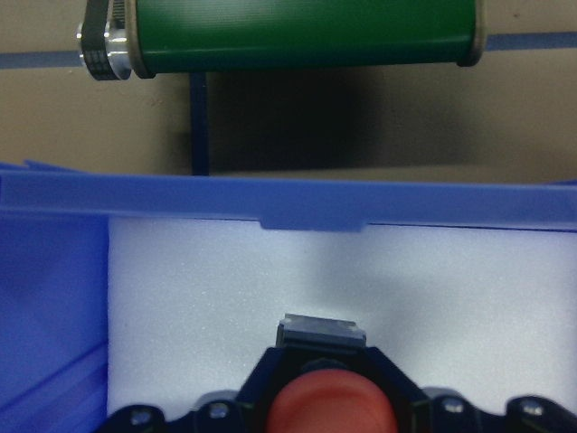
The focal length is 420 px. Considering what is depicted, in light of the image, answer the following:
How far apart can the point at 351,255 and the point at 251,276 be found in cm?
5.6

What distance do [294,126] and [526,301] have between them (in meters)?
0.165

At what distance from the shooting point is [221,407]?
0.111m

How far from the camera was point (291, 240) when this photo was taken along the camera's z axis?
231 mm

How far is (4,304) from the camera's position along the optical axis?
0.520ft

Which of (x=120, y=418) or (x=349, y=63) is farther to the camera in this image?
(x=349, y=63)

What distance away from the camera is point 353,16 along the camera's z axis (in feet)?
0.600

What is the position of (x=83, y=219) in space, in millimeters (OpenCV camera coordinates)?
(-101, 1, 207)

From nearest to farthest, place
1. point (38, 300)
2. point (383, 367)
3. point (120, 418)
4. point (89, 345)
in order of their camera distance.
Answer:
1. point (120, 418)
2. point (383, 367)
3. point (38, 300)
4. point (89, 345)

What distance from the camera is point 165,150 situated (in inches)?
10.10

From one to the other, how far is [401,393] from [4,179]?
12.7 cm

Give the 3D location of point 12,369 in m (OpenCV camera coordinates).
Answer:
(-0.107, 0.059, 0.163)

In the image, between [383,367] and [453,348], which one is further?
[453,348]

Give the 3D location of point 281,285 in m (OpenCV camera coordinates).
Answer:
(-0.004, 0.038, 0.232)

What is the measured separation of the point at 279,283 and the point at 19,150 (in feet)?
0.596

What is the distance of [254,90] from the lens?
0.838ft

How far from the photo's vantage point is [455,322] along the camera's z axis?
0.229 m

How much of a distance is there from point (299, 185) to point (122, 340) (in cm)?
16.8

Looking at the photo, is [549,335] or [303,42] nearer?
[303,42]

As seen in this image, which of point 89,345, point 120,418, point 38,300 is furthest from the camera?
point 89,345

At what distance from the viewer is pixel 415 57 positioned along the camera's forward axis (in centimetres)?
18.9

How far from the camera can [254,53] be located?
0.188 meters

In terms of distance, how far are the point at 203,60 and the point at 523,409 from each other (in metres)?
0.177
